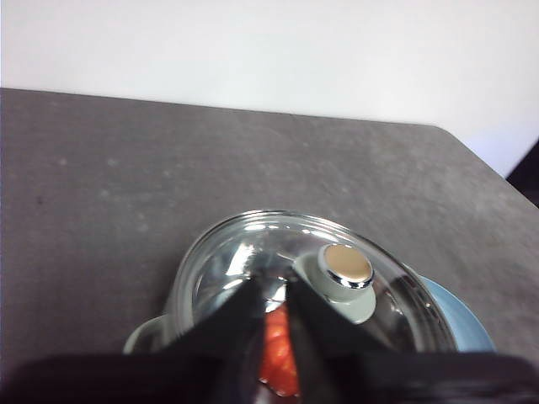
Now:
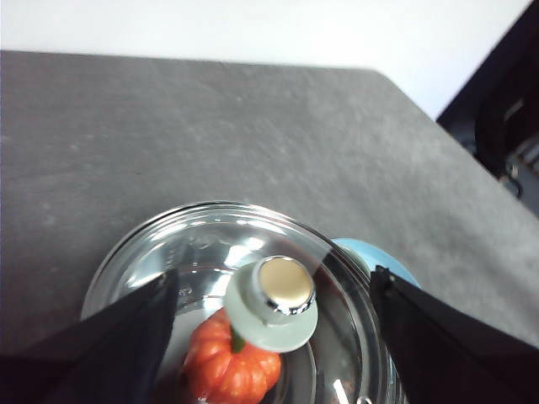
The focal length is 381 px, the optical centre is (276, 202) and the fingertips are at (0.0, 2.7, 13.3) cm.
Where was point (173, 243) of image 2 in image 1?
[249, 243]
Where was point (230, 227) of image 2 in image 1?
[296, 238]
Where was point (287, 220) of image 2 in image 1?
[347, 233]
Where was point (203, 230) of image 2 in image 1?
[273, 236]
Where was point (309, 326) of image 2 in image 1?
[368, 306]
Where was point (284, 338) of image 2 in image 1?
[344, 313]
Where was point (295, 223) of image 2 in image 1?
[354, 235]
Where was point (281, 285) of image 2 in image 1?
[343, 265]
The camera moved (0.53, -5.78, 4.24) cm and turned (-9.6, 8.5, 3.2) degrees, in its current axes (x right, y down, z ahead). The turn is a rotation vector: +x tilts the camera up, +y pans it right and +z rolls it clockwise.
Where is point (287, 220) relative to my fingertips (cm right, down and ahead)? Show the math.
Same point in image 1: (347, 233)
Lens distortion: small
With the camera's turn undone = (347, 233) rotated by (9.6, -8.5, -3.2) degrees = (289, 167)
Shift in y = 167 - 220 = -53 px
Pixels from centre = 167 - 202 = -35 px
Depth = (focal length * move down - pixels from centre * move ahead) / shift = (381 * (-5.78) - (-35) * 4.24) / (-53) = (-2202.18 - (-148.4)) / (-53) = -2053.78 / (-53) = 38.8 cm
Right of the camera = (x - centre x) * depth / focal length = (287 - 276) * 38.8 / 381 = 1.1 cm
Down from the camera = (y - centre y) * depth / focal length = (220 - 202) * 38.8 / 381 = 1.8 cm
Offset = (right, down, depth) - fingertips = (1.1, 1.8, 38.8) - (0.0, 2.7, 13.3) = (1.1, -0.9, 25.5) cm
Between the fingers? no
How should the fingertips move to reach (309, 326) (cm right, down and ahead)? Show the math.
Same point in image 1: (368, 306)
Lens distortion: small
With the camera's turn undone = (368, 306) rotated by (9.6, -8.5, -3.2) degrees = (312, 235)
Shift in y = 235 - 326 = -91 px
Pixels from centre = 235 - 202 = 33 px
Depth = (focal length * move down - pixels from centre * move ahead) / shift = (381 * (-5.78) - 33 * 4.24) / (-91) = (-2202.18 - 139.92) / (-91) = -2342.1 / (-91) = 25.7 cm
Right of the camera = (x - centre x) * depth / focal length = (309 - 276) * 25.7 / 381 = 2.2 cm
Down from the camera = (y - centre y) * depth / focal length = (326 - 202) * 25.7 / 381 = 8.4 cm
Offset = (right, down, depth) - fingertips = (2.2, 8.4, 25.7) - (0.0, 2.7, 13.3) = (2.2, 5.7, 12.4) cm
Between the fingers? no
